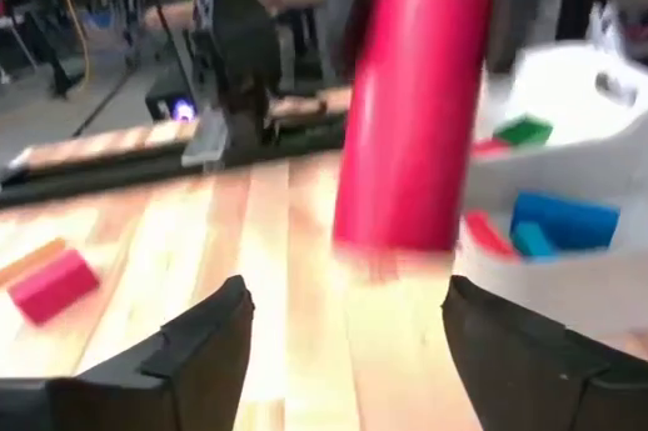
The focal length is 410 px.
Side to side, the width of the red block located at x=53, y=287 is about 0.038 meters.
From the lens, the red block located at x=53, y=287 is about 0.338 meters away.
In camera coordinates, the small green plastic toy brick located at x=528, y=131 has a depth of 0.390 meters.
